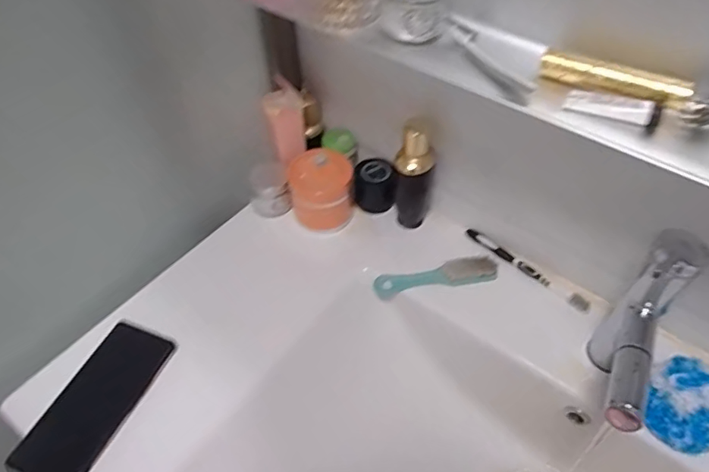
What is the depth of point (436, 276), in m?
0.668
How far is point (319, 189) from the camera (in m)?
0.682
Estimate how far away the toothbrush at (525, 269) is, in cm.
68.9
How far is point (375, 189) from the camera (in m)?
0.721
